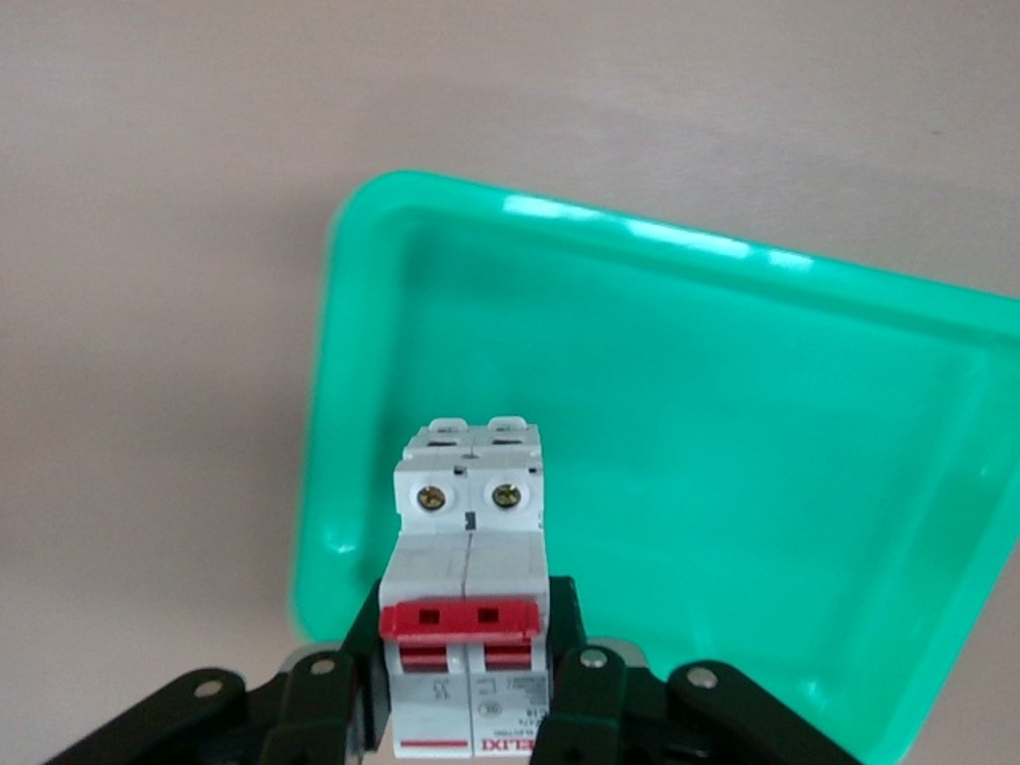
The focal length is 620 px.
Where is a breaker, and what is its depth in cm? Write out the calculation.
Pixel: (466, 580)
Edges: (381, 587), (547, 587)
Apparent span = 547 - 381 = 166 px
Actual span ≈ 3.6 cm
Distance from the camera = focal length * actual span / apparent span = 620 * 3.6 / 166 = 13.4 cm
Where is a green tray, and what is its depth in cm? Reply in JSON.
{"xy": [781, 429], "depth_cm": 30.5}
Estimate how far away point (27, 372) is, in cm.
34.0
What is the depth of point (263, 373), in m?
0.33
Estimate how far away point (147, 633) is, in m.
0.39
